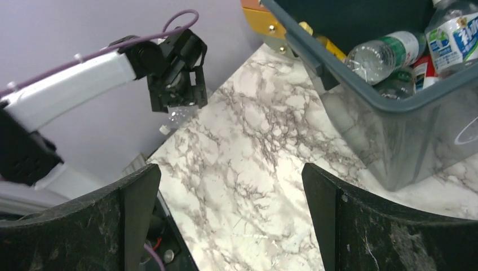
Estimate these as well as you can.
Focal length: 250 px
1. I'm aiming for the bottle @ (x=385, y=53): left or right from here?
right
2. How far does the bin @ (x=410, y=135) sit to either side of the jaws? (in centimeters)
17.8 cm right
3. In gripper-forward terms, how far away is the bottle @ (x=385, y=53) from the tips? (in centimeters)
about 22.8 cm
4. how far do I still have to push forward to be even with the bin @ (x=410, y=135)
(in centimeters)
about 7.3 cm
